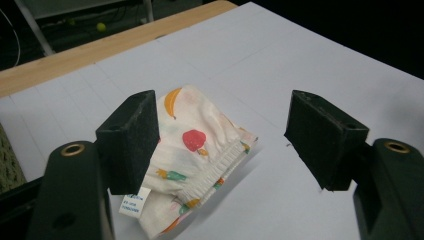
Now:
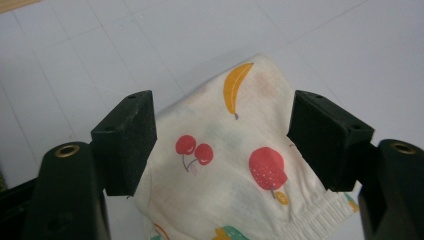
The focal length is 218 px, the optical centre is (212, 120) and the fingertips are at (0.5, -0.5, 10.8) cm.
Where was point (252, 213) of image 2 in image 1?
[185, 164]
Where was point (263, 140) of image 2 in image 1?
[192, 127]
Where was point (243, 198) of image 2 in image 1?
[180, 158]
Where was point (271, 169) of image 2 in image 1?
[197, 140]
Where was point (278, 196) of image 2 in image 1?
[201, 151]
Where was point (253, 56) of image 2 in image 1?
[182, 85]
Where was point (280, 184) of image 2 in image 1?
[201, 145]
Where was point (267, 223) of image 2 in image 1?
[195, 166]
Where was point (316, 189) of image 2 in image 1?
[225, 144]
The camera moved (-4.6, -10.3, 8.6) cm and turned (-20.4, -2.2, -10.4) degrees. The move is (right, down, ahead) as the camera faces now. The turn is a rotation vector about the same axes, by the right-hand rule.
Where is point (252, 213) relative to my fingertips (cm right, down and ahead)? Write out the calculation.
Same point in image 1: (185, 164)
Lens distortion: small
With the camera's turn undone = (185, 164) rotated by (20.4, 2.2, 10.4) degrees = (193, 81)
Shift in y = 81 − 213 = -132 px
Pixels from centre = 81 − 120 = -39 px
Depth = (focal length × move down − pixels from centre × move ahead) / shift = (218 × (-10.3) − (-39) × 8.6) / (-132) = (-2245.4 − (-335.4)) / (-132) = -1910 / (-132) = 14.5 cm
Right of the camera = (x − centre x) × depth / focal length = (252 − 212) × 14.5 / 218 = 2.7 cm
Down from the camera = (y − centre y) × depth / focal length = (213 − 120) × 14.5 / 218 = 6.2 cm
Offset = (right, down, depth) − fingertips = (2.7, 6.2, 14.5) − (0.5, -0.5, 10.8) = (2.2, 6.7, 3.7) cm
Between the fingers? no
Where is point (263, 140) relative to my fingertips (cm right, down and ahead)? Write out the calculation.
Same point in image 1: (192, 127)
Lens distortion: small
With the camera's turn undone = (192, 127) rotated by (20.4, 2.2, 10.4) degrees = (206, 44)
Shift in y = 44 − 140 = -96 px
Pixels from centre = 44 − 120 = -76 px
Depth = (focal length × move down − pixels from centre × move ahead) / shift = (218 × (-10.3) − (-76) × 8.6) / (-96) = (-2245.4 − (-653.6)) / (-96) = -1591.8 / (-96) = 16.6 cm
Right of the camera = (x − centre x) × depth / focal length = (263 − 212) × 16.6 / 218 = 3.9 cm
Down from the camera = (y − centre y) × depth / focal length = (140 − 120) × 16.6 / 218 = 1.5 cm
Offset = (right, down, depth) − fingertips = (3.9, 1.5, 16.6) − (0.5, -0.5, 10.8) = (3.4, 2.0, 5.8) cm
Between the fingers? no
